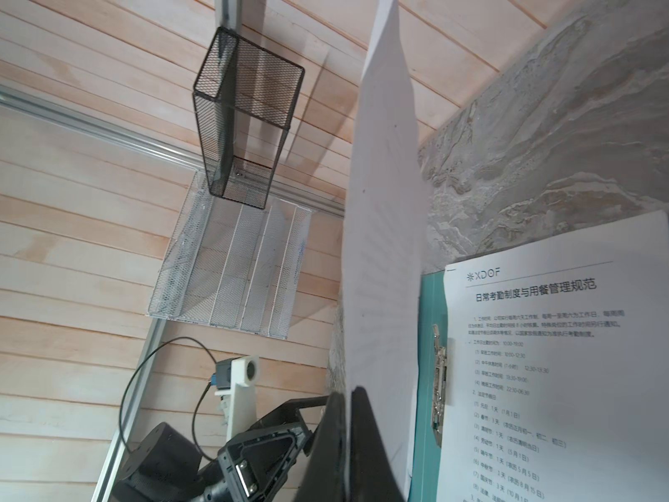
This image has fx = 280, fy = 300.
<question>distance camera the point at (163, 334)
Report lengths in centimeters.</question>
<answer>71.1 centimeters</answer>
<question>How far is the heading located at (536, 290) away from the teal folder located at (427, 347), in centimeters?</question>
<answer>17.2 centimeters</answer>
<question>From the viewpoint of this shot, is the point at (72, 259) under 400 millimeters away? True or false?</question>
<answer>False</answer>
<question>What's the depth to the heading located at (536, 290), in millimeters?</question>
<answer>261 millimeters</answer>
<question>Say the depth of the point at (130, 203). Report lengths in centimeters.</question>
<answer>74.4 centimeters</answer>
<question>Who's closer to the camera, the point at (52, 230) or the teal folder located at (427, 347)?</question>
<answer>The teal folder located at (427, 347)</answer>
